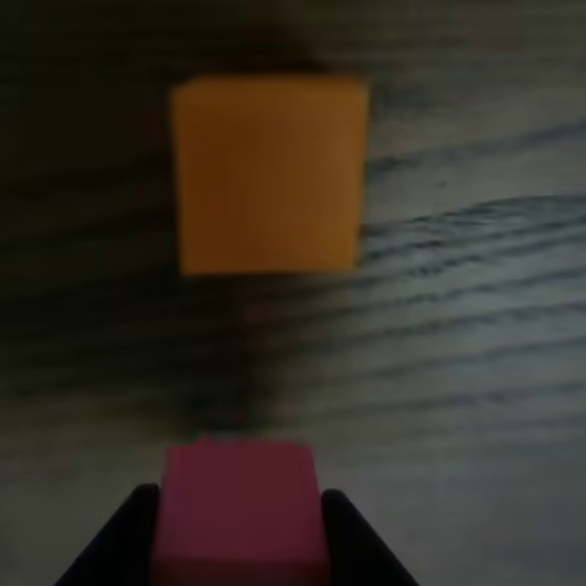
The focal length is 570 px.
the small orange cube at <269, 129> grip opening = 25 mm
the red cube at <238, 555> camera distance = 78 mm
the small orange cube at <269, 129> z-depth = 73 mm
